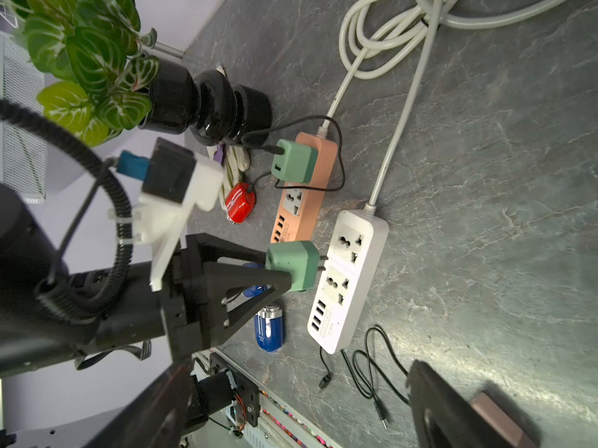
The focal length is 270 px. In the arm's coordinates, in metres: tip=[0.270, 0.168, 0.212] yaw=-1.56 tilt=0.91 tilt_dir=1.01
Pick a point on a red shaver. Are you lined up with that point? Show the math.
Red shaver: pixel (240, 202)
Going straight down, the gripper lands at: (469, 287)
Error right in the image ≈ -0.342 m
Error up in the image ≈ 0.085 m
Image right, in the arm's axes = (cos(yaw), sin(yaw)) = (cos(-1.56), sin(-1.56)) = (0.011, -1.000)
Image up, in the arm's axes = (-sin(yaw), cos(yaw)) = (1.000, 0.011)
Move = error right × image right + error up × image up = -0.342 × (0.011, -1.000) + 0.085 × (1.000, 0.011) = (0.081, 0.343) m
New position = tip + move = (0.270, 0.168) + (0.081, 0.343) = (0.351, 0.511) m
Distance to move = √(0.081² + 0.343²) = 0.352 m
Lined up (within 0.02 m)? 0.352 ≥ 0.02, so no
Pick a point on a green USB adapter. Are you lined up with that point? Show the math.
Green USB adapter: pixel (292, 266)
Going straight down, the gripper lands at: (469, 287)
Error right in the image ≈ -0.106 m
Error up in the image ≈ 0.016 m
Image right, in the arm's axes = (cos(yaw), sin(yaw)) = (cos(-1.56), sin(-1.56)) = (0.011, -1.000)
Image up, in the arm's axes = (-sin(yaw), cos(yaw)) = (1.000, 0.011)
Move = error right × image right + error up × image up = -0.106 × (0.011, -1.000) + 0.016 × (1.000, 0.011) = (0.015, 0.106) m
New position = tip + move = (0.270, 0.168) + (0.015, 0.106) = (0.285, 0.274) m
Distance to move = √(0.015² + 0.106²) = 0.107 m
Lined up (within 0.02 m)? 0.107 ≥ 0.02, so no
